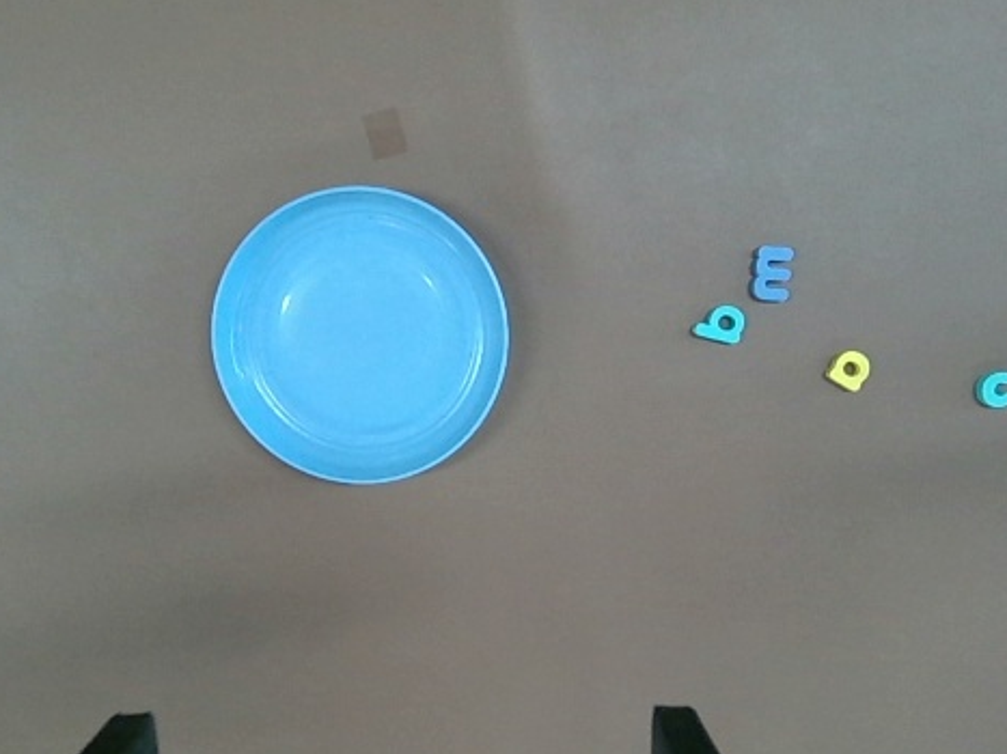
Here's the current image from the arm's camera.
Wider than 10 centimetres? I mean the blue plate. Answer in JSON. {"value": true}
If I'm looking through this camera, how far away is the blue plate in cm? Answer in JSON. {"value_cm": 57.1}
